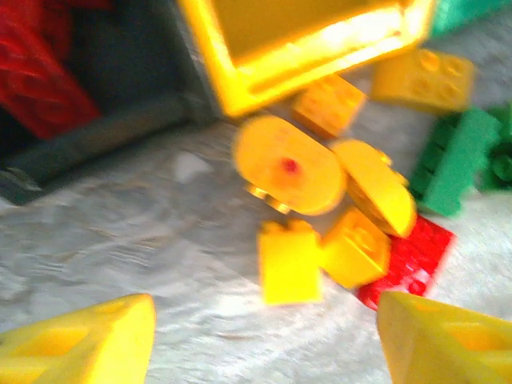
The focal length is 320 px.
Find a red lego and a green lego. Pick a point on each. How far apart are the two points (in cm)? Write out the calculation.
Red lego: at (417, 255), depth ≈ 18.6 cm
Green lego: at (462, 138), depth ≈ 17.6 cm
Difference in the image plane ≈ 7.2 cm
Depth difference = 18.6 − 17.6 = 1.0 cm
Straight-line distance = √(difference in the image plane² + depth difference²) = √(7.2² + 1.0²) = 7.3 cm
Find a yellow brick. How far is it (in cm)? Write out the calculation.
Position in the image: (426, 80)
Edge pixels: (375, 70), (472, 90)
Size in pixels = √((472 − 375)² + (90 − 70)²) = 99 px
Real size ≈ 5.9 cm
Distance = focal length × real size ÷ size in pixels = 320 × 5.9 ÷ 99 = 19.1 cm
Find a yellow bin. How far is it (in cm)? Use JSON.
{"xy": [264, 48], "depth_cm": 15.3}
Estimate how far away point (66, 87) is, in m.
0.17
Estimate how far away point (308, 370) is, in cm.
20.4
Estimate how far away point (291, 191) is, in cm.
17.0
